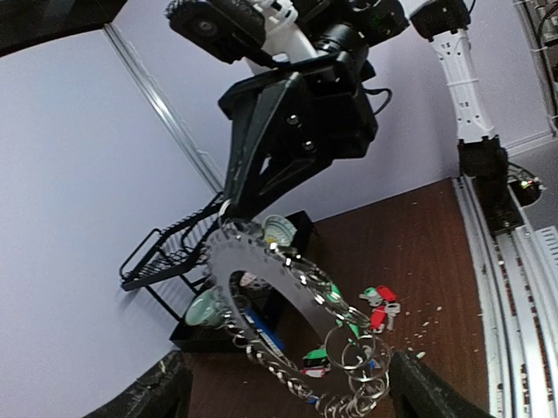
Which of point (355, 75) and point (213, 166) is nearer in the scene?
point (355, 75)

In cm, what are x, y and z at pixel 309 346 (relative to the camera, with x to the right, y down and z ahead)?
(4.0, 22.8, 48.6)

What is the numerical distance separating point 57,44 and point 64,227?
22.37 inches

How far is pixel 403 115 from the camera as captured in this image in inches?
25.19

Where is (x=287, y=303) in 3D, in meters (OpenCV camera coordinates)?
(-0.001, 0.187, 0.622)

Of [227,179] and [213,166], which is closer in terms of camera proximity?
[227,179]

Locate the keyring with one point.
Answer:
[353, 353]

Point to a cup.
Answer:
(207, 306)

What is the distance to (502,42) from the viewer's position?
0.460 meters

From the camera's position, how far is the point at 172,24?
12.7cm

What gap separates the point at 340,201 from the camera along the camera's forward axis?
2.769 ft

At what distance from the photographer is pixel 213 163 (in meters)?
0.956

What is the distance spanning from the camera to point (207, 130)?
2.898 feet

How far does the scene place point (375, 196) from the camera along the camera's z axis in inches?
31.21

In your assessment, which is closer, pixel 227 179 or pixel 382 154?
pixel 227 179

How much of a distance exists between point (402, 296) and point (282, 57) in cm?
42.7

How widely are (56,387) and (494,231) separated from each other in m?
0.922

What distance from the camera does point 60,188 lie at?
561 millimetres

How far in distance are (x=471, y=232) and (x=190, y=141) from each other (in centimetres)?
84.9
